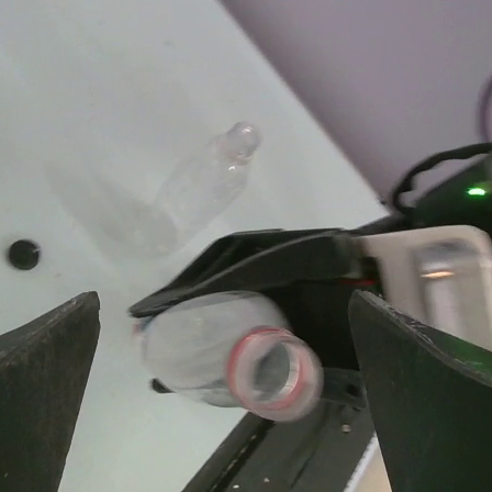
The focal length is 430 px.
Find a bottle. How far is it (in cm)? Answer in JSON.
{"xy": [255, 377], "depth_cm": 17.1}
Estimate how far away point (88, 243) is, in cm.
47.4
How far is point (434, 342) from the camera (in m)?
0.100
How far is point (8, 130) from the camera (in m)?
0.478
